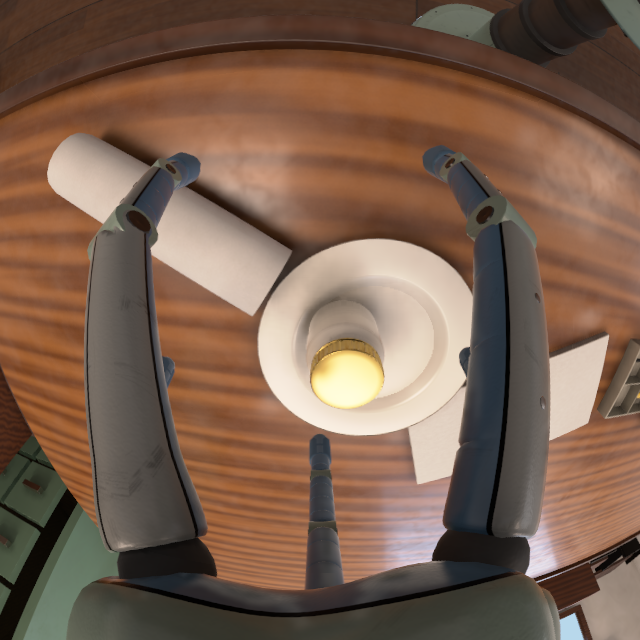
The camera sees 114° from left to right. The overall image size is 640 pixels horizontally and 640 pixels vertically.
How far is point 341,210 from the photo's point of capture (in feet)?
0.94

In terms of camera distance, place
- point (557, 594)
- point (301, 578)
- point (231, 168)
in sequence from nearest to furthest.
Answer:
point (231, 168) → point (301, 578) → point (557, 594)

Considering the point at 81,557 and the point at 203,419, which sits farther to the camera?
the point at 81,557

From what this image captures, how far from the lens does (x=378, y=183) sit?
0.27m

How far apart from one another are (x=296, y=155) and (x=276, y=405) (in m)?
0.28

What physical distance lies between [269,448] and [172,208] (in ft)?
1.09

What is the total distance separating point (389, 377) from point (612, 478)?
0.77 meters

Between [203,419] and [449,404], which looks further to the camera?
[203,419]

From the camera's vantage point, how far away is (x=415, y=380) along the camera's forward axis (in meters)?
0.36

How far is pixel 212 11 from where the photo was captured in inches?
29.14

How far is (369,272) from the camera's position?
29.6 cm

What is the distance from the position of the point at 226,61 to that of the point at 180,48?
4.6 cm

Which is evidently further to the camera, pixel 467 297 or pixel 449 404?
pixel 449 404

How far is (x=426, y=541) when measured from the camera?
55.6 cm

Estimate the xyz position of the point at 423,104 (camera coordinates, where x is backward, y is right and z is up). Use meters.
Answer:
(-0.239, 0.095, 0.198)

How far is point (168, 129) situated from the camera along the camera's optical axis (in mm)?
250

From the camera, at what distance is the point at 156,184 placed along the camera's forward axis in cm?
8.4

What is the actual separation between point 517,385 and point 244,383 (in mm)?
358

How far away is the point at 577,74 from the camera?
2.468 feet

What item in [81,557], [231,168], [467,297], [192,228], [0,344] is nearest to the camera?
[192,228]

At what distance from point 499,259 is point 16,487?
177.2 cm

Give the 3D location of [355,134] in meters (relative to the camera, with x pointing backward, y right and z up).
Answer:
(-0.255, 0.032, 0.166)

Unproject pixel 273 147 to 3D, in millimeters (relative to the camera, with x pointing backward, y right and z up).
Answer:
(-261, -42, 156)
